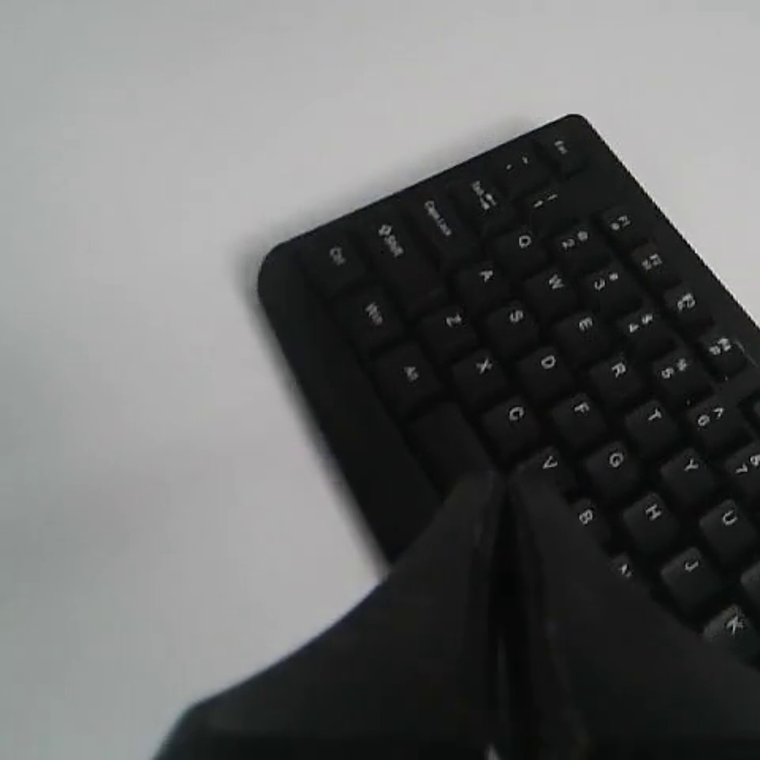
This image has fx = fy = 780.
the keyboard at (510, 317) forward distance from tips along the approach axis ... 14.5 cm
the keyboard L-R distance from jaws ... 0.6 cm to the right
